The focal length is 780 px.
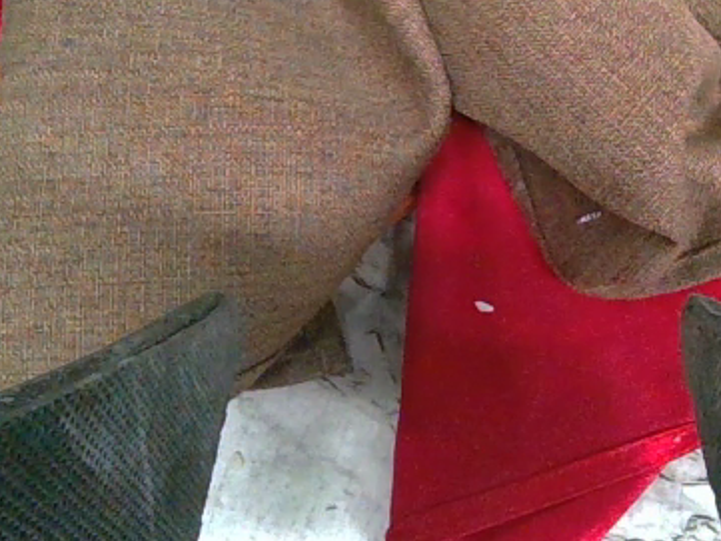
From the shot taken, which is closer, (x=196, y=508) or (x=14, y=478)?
(x=14, y=478)

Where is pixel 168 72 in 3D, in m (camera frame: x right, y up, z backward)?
(-0.045, 0.047, -0.188)

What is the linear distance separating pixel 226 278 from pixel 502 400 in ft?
0.251

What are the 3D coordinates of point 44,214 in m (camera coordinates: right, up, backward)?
(-0.070, 0.013, -0.184)

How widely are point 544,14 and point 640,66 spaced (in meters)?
0.024

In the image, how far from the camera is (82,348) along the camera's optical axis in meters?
0.180

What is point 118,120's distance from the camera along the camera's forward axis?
0.609 feet

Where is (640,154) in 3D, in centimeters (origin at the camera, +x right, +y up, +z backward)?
(5.9, 2.5, -15.9)

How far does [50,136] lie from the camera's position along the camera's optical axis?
0.187 meters

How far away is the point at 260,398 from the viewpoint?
0.752 ft

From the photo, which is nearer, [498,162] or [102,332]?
[102,332]

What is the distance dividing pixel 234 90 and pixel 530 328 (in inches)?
3.88

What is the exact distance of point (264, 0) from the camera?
0.700ft

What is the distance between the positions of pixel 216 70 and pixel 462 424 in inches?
4.16

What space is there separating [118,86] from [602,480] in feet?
0.495

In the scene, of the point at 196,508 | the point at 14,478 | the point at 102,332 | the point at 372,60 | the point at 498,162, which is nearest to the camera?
the point at 14,478

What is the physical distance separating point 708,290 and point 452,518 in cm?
9.0

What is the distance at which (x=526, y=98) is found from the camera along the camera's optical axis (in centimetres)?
17.2

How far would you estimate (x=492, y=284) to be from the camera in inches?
8.54

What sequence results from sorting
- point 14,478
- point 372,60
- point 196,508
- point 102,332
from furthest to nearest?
point 372,60
point 102,332
point 196,508
point 14,478

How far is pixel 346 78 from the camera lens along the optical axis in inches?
7.85

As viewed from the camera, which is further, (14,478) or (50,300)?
(50,300)

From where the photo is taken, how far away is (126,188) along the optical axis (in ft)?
0.599
